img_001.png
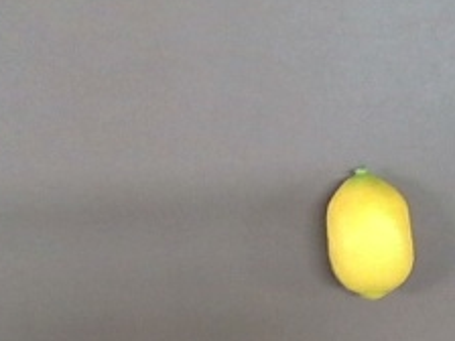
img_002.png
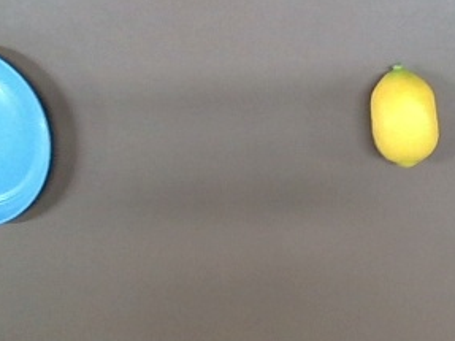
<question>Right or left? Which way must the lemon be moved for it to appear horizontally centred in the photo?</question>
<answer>left</answer>
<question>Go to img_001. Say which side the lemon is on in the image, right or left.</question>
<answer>right</answer>
